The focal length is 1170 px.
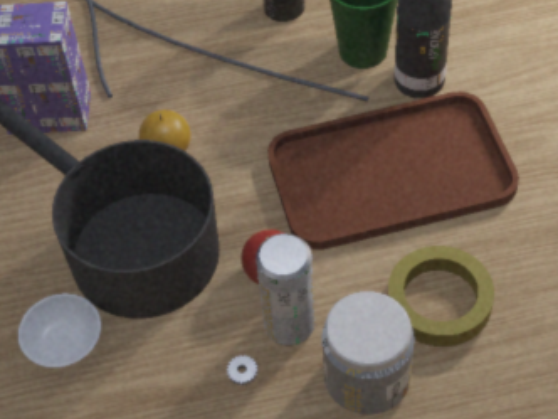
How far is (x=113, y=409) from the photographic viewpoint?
117.8 centimetres

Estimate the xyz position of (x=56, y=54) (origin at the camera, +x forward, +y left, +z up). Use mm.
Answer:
(1284, 247, 171)

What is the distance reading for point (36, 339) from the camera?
1220mm

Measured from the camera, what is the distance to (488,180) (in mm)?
1316

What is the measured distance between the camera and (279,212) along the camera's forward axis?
4.295 ft

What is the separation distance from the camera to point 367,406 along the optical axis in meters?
1.141

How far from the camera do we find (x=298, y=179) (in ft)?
4.368

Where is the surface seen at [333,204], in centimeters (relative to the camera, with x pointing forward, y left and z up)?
(130.8, -6.1, 0.6)

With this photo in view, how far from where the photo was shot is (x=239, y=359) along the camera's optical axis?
1.195 m

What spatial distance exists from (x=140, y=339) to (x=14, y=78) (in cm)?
33.7

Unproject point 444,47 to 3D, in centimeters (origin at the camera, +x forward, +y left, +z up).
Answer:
(134.1, -18.9, 18.4)

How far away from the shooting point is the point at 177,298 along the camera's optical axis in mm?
1225

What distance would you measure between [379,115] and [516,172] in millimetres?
173

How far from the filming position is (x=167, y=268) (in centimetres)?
117.2

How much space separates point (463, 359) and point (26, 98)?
0.575 metres
